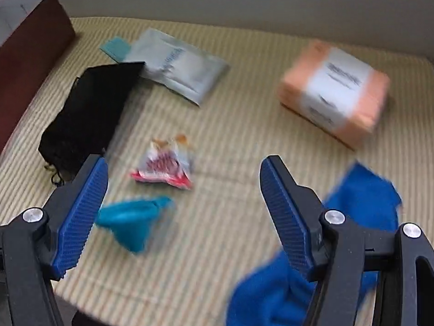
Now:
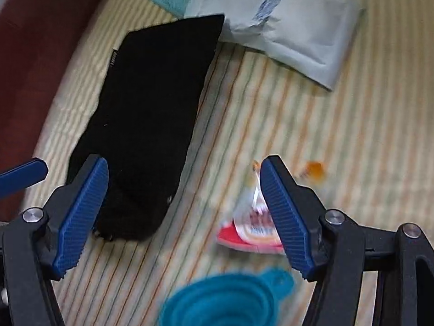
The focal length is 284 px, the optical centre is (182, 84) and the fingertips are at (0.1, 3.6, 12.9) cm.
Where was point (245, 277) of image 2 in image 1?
[145, 200]
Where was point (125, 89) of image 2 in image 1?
[82, 97]
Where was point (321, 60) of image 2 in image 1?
[194, 89]
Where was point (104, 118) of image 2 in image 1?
[67, 112]
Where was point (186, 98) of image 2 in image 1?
[117, 102]
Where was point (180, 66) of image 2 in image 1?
[116, 86]
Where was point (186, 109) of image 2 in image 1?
[117, 107]
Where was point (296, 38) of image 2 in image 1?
[182, 77]
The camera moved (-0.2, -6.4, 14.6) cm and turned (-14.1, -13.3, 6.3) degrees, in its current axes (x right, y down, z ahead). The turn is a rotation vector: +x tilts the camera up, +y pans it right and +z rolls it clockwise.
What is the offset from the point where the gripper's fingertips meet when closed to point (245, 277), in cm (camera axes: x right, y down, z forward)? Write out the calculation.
Match in image 1: (145, 200)
Lens distortion: too large to triangulate
Depth: about 13.1 cm
Right of the camera: about 3.6 cm
Down from the camera: about 10.9 cm
From the fingertips = (right, down, depth) - fingertips = (3.6, 10.9, 13.1) - (0.1, 3.6, 12.9) = (3.5, 7.3, 0.2) cm
Would the fingertips close on that exact spot? no
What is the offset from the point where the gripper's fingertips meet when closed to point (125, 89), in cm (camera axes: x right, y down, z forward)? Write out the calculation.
Match in image 1: (82, 97)
Lens distortion: small
With the camera's turn undone = (82, 97) rotated by (14.1, 13.3, -6.3) degrees = (149, 34)
Disparity in y = 34 - 89 = -55 px
Pixels from centre = 34 - 84 = -50 px
Depth = (focal length * move down - pixels from centre * move ahead) / disparity = (284 * (-6.4) - (-50) * 14.6) / (-55) = (-1817.6 - (-730)) / (-55) = -1087.6 / (-55) = 19.8 cm
Right of the camera = (x - centre x) * depth / focal length = (125 - 182) * 19.8 / 284 = -4.0 cm
Down from the camera = (y - centre y) * depth / focal length = (89 - 84) * 19.8 / 284 = 0.3 cm
From the fingertips = (right, down, depth) - fingertips = (-4.0, 0.3, 19.8) - (0.1, 3.6, 12.9) = (-4.1, -3.3, 6.9) cm
Would the fingertips close on that exact spot? no
